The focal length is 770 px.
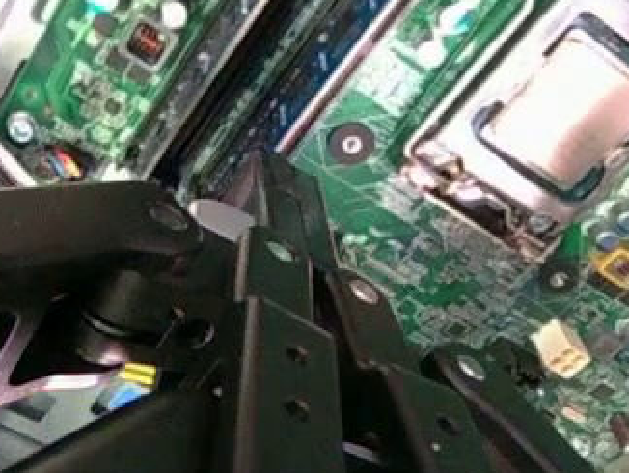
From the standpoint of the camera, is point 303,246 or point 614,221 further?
point 614,221

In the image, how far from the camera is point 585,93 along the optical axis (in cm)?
19.3

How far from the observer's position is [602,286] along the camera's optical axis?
231 mm

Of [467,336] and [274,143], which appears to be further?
[467,336]

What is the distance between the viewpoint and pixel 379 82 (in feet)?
0.64

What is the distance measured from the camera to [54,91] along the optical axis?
18.7 cm

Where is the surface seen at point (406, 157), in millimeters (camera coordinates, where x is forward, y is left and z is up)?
(203, -23, 20)

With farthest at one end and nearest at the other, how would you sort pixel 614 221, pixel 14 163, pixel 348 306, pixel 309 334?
pixel 614 221
pixel 14 163
pixel 348 306
pixel 309 334

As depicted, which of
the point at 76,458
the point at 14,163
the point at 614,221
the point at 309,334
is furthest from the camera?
the point at 614,221

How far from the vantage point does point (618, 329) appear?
0.24 m

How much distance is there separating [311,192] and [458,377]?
0.06 m

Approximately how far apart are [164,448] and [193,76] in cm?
11.1

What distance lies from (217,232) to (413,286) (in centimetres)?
10.5

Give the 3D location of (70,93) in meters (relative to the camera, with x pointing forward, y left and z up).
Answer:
(0.188, 0.062, 0.036)

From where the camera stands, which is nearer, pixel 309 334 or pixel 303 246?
pixel 309 334

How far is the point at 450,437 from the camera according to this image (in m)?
0.10

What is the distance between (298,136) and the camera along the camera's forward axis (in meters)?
0.19

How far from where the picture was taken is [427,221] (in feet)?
0.71

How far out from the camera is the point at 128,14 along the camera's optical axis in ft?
0.57

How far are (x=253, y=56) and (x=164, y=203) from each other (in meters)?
0.07

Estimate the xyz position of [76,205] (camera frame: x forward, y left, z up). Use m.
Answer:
(0.107, 0.034, 0.004)

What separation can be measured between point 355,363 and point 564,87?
0.363 feet
